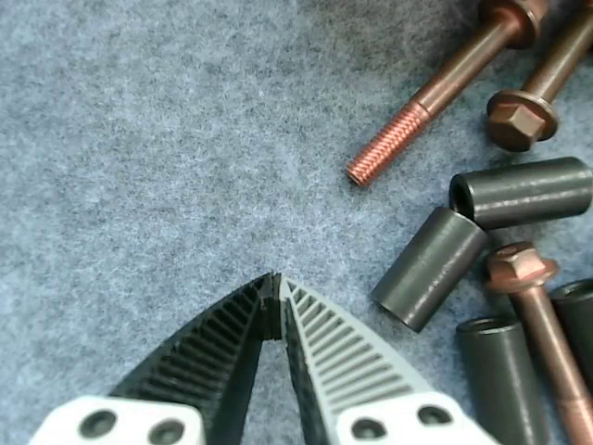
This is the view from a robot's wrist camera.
**i need the depth for the point at (89,382)**
12.4 cm

**Work out how far the point at (323,270) is from the camera's viewpoint.**
12.3 cm

**The point at (210,18) is how far from the camera?**
12.6 cm

**Distance of the point at (121,205) from the lens?**
12.6 cm

**Checking: how far is the point at (561,302) from my camera right now?**
11.2 cm

**What's the distance from my viewpoint to the point at (99,201)?**
12.6 cm

